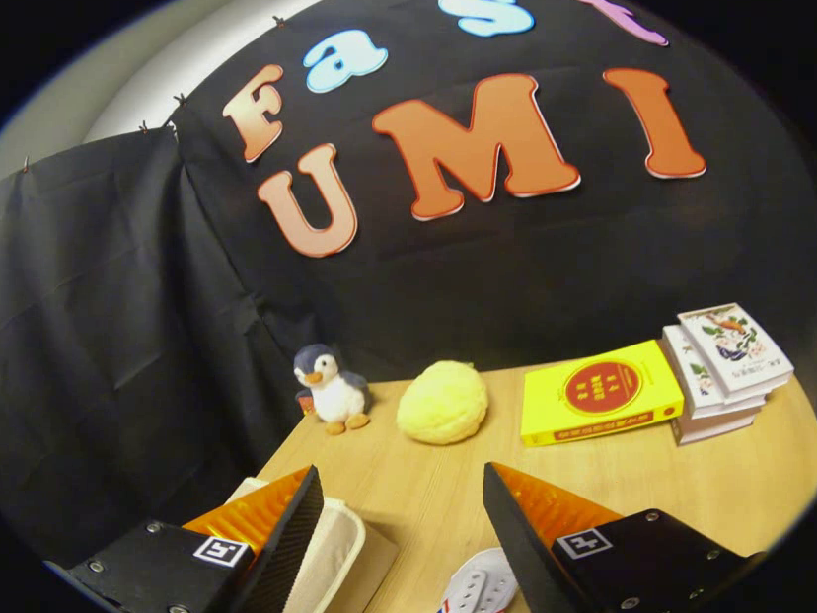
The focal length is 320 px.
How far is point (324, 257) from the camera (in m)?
0.833
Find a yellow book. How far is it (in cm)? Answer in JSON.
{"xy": [600, 393], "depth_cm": 45.4}
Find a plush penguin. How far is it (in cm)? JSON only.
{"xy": [331, 388], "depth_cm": 68.2}
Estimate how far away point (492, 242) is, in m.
0.627
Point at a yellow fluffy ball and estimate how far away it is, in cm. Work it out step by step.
Pixel: (444, 401)
Edges: (402, 395), (487, 411)
Span in pixels = √((487 - 402)² + (411 - 395)²) = 86 px
True span ≈ 15.5 cm
Depth = focal length × true span / span in pixels = 320 × 15.5 / 86 = 57.7 cm
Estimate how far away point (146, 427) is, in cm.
72.6
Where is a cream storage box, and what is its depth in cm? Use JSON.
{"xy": [334, 573], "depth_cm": 25.7}
